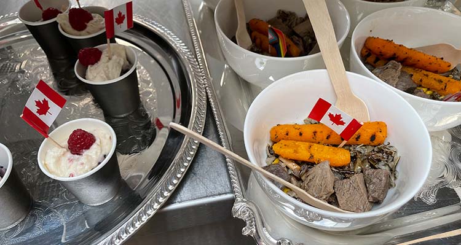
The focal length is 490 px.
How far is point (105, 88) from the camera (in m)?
0.405
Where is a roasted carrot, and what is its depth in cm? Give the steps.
Position in the image: (329, 135)
Endpoints: (270, 132), (386, 135)
Apparent size = √((386 − 270)² + (135 − 132)²) = 116 px
True size ≈ 8.4 cm
Distance from the camera = focal length × true size / apparent size = 490 × 8.4 / 116 = 35.5 cm
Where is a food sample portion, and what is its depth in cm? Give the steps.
Position in the image: (334, 164)
Endpoints: (267, 150), (397, 176)
Apparent size = √((397 − 267)² + (176 − 150)²) = 133 px
True size ≈ 9.3 cm
Distance from the camera = focal length × true size / apparent size = 490 × 9.3 / 133 = 34.3 cm
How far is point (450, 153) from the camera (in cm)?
37.0
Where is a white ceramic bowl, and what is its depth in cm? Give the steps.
Position in the image: (380, 108)
Endpoints: (249, 112), (428, 171)
Apparent size = √((428 − 249)² + (171 − 112)²) = 188 px
True size ≈ 13.3 cm
Distance from the camera = focal length × true size / apparent size = 490 × 13.3 / 188 = 34.7 cm
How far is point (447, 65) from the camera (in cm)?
39.3
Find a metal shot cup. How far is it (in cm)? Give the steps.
Position in the image: (93, 178)
Endpoints: (61, 125), (108, 201)
Apparent size = √((108 − 61)² + (201 − 125)²) = 89 px
True size ≈ 6.5 cm
Distance from the camera = focal length × true size / apparent size = 490 × 6.5 / 89 = 35.8 cm
